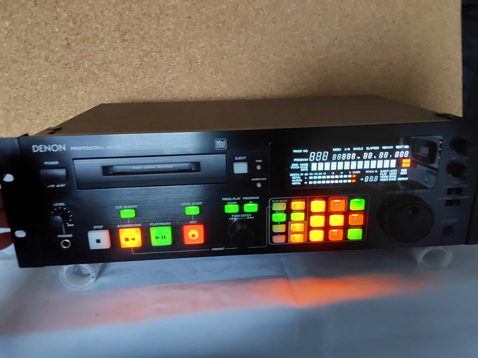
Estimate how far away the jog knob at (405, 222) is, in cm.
38.7
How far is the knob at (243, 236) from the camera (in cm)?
38.5
